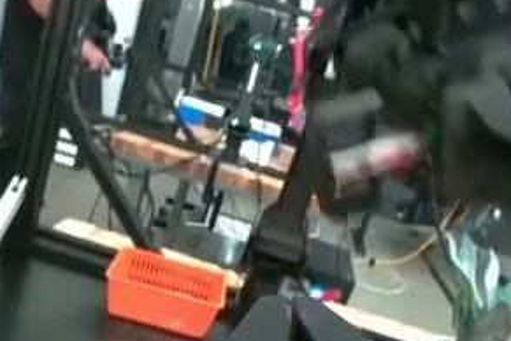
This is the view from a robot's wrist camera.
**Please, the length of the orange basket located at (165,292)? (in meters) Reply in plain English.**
From one end to the other, the orange basket located at (165,292) is roughly 0.148 meters.

